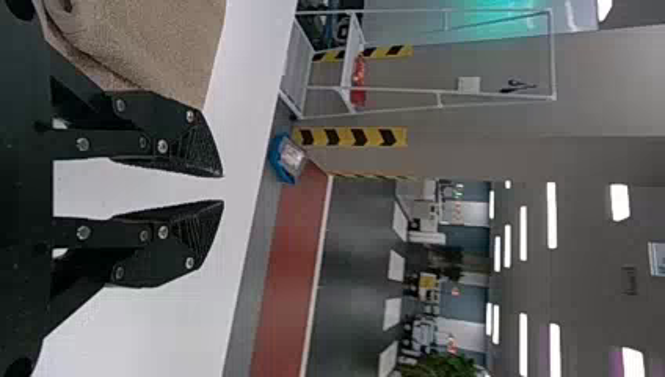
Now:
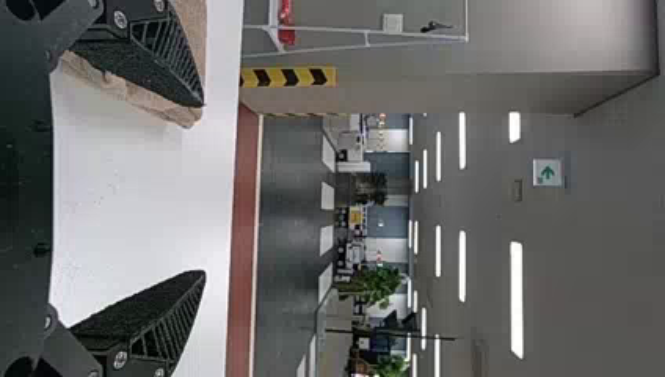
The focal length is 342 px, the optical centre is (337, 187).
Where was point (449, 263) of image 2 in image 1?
[538, 361]
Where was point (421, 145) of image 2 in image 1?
[503, 219]
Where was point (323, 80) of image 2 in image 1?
[393, 141]
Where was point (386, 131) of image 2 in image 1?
[464, 202]
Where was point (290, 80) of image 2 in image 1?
[359, 140]
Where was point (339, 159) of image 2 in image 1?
[411, 228]
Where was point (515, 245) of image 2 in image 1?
[631, 354]
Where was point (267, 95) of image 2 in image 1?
[336, 154]
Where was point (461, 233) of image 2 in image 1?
[554, 326]
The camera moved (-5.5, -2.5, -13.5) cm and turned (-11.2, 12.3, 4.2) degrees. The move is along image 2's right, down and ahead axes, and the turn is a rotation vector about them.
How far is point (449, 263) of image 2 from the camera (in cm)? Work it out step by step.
In image 1: (538, 361)
Lens distortion: small
Without the rotation = (538, 361) rotated by (11.2, -12.3, -4.2) degrees = (447, 262)
Shift in x = 447 - 449 = -2 px, too small to triangulate
Estimated depth ≈ 749.6 cm
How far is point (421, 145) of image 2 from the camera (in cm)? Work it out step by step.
In image 1: (503, 219)
Lens distortion: small
Without the rotation = (503, 219) rotated by (11.2, -12.3, -4.2) degrees = (419, 143)
Shift in x = 419 - 421 = -2 px, too small to triangulate
Estimated depth ≈ 1153.5 cm
